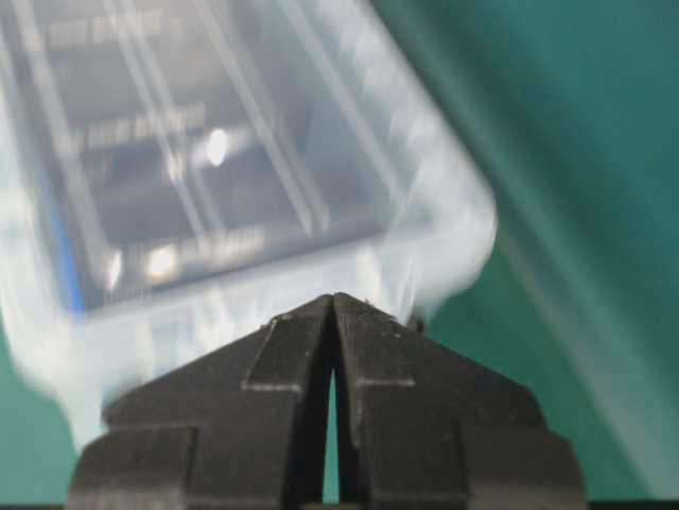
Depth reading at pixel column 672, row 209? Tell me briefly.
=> About 376 mm.
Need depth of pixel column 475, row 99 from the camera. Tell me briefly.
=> About 487 mm.
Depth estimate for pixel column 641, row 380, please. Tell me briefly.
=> Roughly 393 mm.
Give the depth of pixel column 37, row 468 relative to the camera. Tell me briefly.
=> Estimated at 355 mm.
